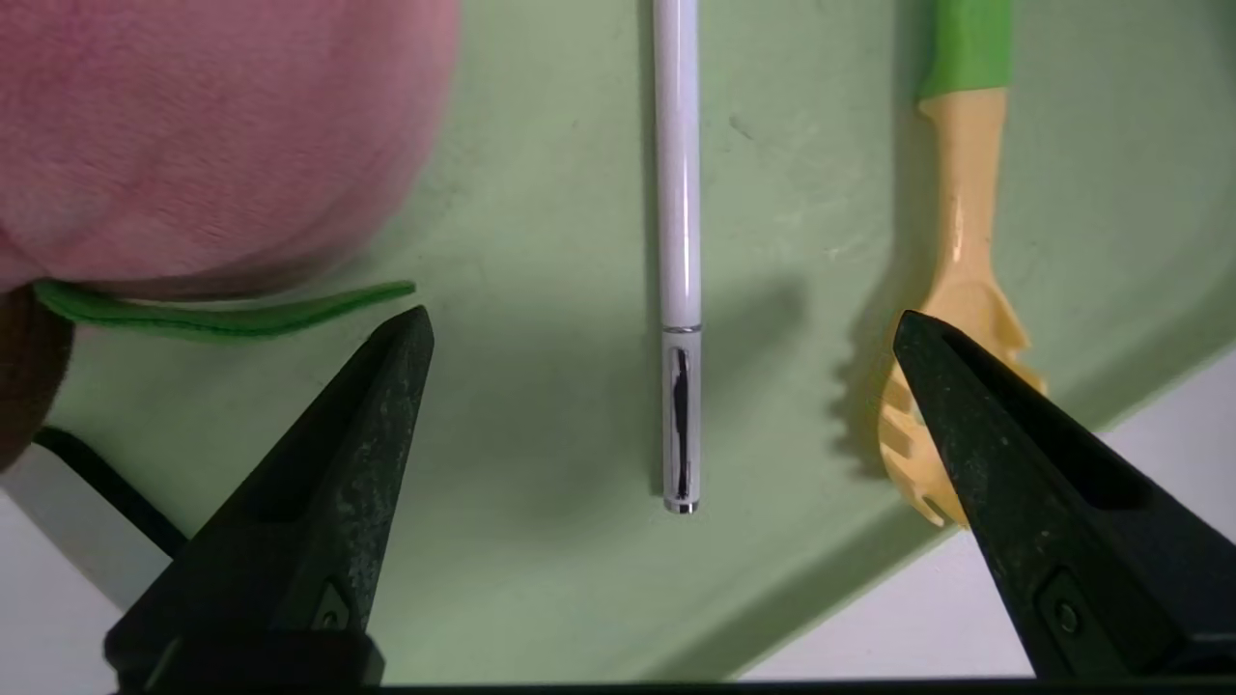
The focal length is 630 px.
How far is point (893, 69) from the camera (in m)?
0.137
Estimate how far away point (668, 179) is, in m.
0.135
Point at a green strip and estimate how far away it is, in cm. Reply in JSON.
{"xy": [88, 307], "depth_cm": 8.3}
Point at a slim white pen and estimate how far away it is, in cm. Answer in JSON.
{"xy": [684, 336], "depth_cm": 14.2}
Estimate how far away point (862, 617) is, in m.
0.178
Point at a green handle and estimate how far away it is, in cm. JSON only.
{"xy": [971, 66], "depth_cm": 12.6}
